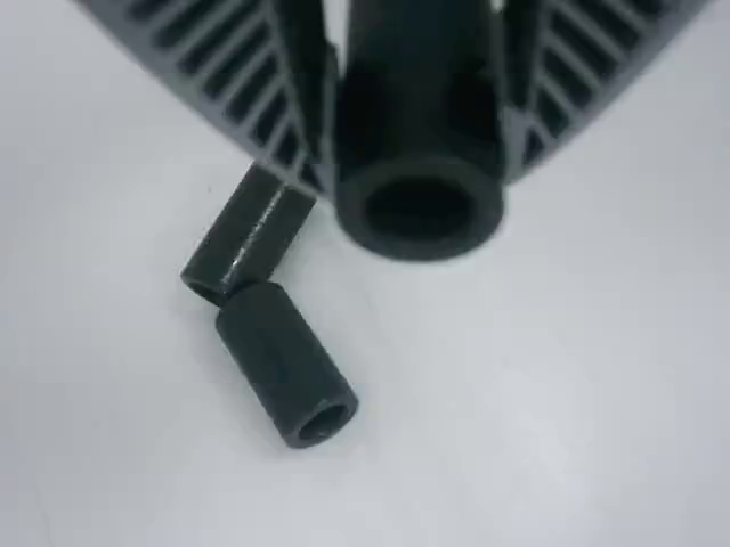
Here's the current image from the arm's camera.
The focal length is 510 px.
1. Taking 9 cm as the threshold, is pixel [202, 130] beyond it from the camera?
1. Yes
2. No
1. Yes
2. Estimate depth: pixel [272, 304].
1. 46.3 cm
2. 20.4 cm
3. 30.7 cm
2. 20.4 cm
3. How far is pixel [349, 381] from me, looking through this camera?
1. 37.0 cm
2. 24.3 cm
2. 24.3 cm
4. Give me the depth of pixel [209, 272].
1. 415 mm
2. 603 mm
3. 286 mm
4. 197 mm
4. 197 mm
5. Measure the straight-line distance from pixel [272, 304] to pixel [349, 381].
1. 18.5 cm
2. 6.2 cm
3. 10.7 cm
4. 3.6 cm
2. 6.2 cm
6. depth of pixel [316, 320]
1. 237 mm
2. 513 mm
1. 237 mm
